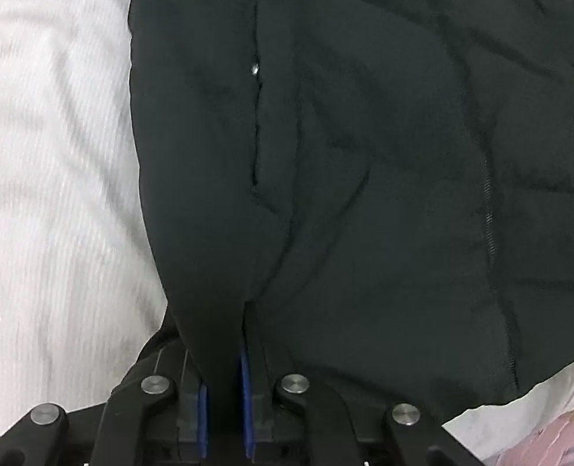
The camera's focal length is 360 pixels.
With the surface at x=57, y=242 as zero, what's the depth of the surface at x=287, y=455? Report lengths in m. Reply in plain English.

Just about -0.130 meters.

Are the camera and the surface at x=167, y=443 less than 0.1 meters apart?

yes

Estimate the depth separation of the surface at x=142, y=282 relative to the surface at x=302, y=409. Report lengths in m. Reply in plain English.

The surface at x=142, y=282 sits 0.141 meters further back.

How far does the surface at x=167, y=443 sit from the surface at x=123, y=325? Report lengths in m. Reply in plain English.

approx 0.167 meters

